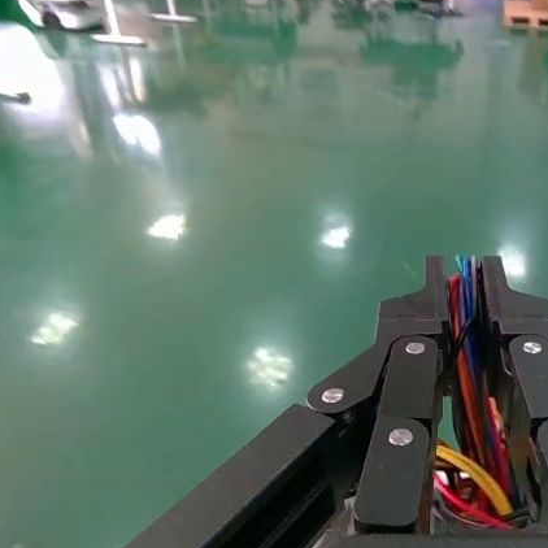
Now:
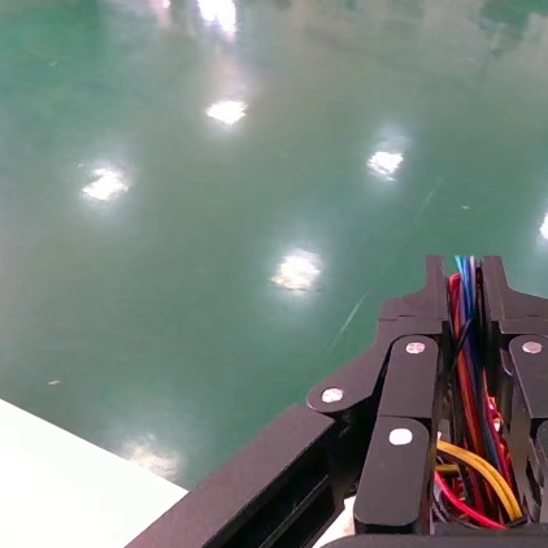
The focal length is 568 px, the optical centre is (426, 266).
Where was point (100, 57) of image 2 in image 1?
[26, 203]
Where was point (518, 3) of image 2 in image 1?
[424, 65]
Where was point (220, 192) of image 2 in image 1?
[169, 308]
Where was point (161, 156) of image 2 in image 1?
[104, 286]
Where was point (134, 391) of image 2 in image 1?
[113, 534]
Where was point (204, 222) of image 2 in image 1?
[158, 342]
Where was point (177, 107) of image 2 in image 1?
[112, 234]
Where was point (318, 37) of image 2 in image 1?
[240, 137]
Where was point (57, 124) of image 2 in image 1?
out of view
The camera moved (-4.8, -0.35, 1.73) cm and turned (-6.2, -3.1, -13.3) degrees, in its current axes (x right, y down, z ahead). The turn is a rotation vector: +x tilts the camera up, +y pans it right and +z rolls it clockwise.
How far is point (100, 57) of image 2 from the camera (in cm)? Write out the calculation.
Match in image 1: (26, 203)
Lens distortion: small
Corrected for the turn = (26, 203) rotated by (6.2, 3.1, 13.3) degrees = (92, 57)
Parallax in x = 92 - 100 = -8 px, too small to triangulate
Depth by eye ≈ 247.7 cm
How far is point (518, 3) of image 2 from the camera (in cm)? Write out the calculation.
Match in image 1: (424, 65)
Lens distortion: small
Corrected for the turn = (424, 65) rotated by (6.2, 3.1, 13.3) degrees = (511, 1)
Parallax in x = 511 - 518 = -7 px, too small to triangulate
Depth by eye ≈ 389.4 cm
